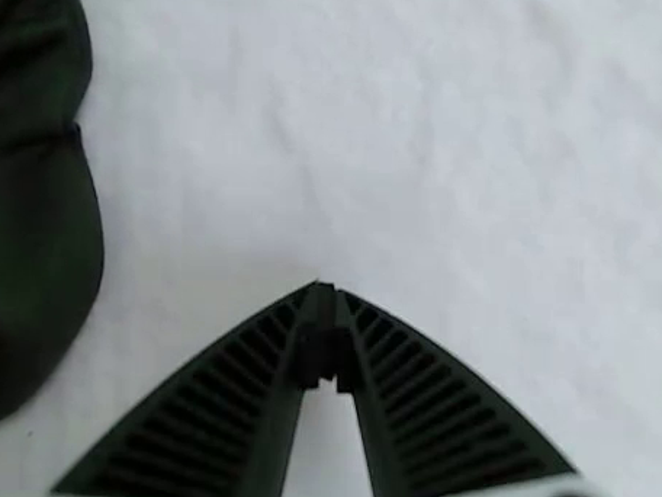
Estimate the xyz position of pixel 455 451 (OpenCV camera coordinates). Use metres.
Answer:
(0.016, 0.027, 0.088)

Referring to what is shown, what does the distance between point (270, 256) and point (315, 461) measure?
4.4 centimetres

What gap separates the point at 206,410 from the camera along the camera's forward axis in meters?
0.10

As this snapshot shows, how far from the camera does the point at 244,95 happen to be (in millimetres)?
140

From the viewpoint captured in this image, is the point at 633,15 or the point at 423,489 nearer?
the point at 423,489

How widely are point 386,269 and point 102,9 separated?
0.08 metres

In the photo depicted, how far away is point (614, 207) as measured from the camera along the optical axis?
12.8 cm

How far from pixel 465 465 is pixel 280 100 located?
85mm

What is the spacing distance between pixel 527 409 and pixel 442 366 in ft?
0.14

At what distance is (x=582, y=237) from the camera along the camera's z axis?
130 mm

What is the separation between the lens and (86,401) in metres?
0.15

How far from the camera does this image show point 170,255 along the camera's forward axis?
0.14 metres

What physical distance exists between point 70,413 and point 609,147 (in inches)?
5.01

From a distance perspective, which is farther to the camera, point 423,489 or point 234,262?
point 234,262

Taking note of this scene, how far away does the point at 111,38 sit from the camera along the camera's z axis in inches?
5.68

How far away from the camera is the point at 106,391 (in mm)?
148

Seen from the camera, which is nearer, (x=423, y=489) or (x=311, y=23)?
(x=423, y=489)

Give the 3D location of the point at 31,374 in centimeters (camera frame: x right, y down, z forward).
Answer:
(-6.1, 2.6, 14.0)

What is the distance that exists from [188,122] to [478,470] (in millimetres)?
94

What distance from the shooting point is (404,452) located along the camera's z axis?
0.09 metres

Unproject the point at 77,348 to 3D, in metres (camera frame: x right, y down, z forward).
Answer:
(-0.055, 0.021, 0.148)
